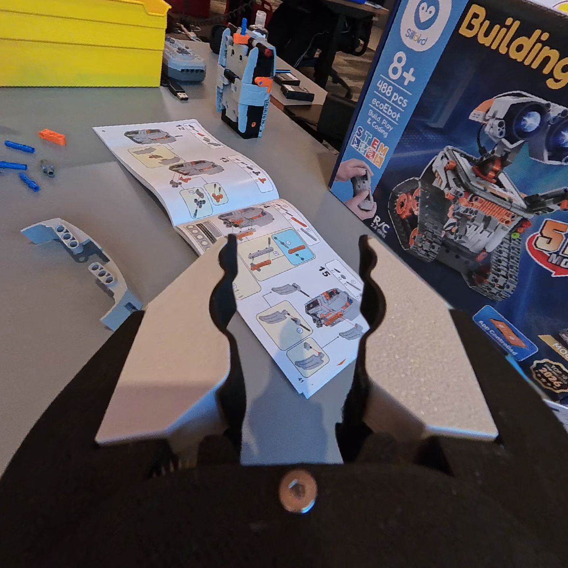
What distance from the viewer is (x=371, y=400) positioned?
2.83 inches

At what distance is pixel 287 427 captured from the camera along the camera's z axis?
0.695 ft

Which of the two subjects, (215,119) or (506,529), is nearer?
(506,529)

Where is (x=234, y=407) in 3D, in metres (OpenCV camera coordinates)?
(-0.011, 0.029, 0.079)

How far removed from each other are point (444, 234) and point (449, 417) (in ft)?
0.895

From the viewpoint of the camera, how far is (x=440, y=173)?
0.278 meters

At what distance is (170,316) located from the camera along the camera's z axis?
0.092 metres

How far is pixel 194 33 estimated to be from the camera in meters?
2.796

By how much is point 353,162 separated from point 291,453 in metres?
0.293

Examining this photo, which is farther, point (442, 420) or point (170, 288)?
point (170, 288)

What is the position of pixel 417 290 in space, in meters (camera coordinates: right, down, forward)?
(0.041, 0.002, 0.097)

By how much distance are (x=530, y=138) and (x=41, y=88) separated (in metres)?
0.511

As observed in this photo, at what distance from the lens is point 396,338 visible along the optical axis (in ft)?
0.269

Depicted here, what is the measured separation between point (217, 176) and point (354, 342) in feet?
0.700

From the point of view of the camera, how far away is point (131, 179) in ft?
1.069

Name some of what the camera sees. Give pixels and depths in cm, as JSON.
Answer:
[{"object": "open booklet", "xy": [234, 213], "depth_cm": 32.1}]

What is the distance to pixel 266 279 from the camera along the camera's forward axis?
28.0 cm

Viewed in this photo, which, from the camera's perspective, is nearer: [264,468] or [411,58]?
[264,468]
